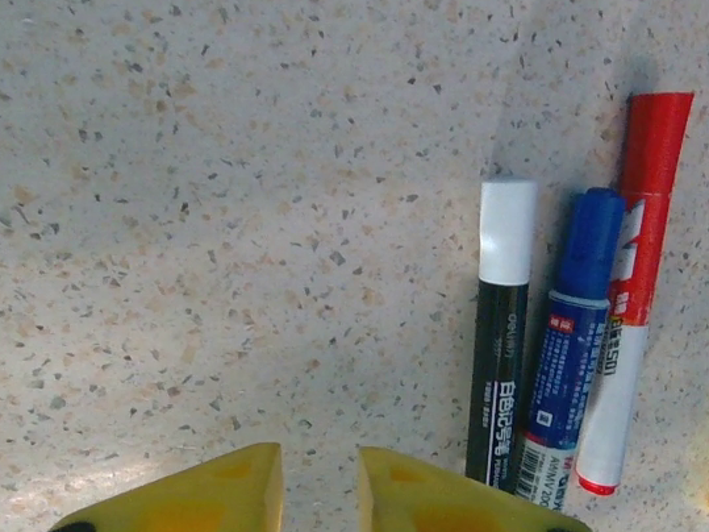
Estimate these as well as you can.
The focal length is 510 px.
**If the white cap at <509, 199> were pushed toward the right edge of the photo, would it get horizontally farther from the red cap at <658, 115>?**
no

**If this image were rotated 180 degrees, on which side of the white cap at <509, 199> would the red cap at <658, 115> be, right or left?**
left

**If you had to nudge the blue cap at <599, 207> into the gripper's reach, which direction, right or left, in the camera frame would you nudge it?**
left

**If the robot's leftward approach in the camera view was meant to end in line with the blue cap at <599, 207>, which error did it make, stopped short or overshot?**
overshot

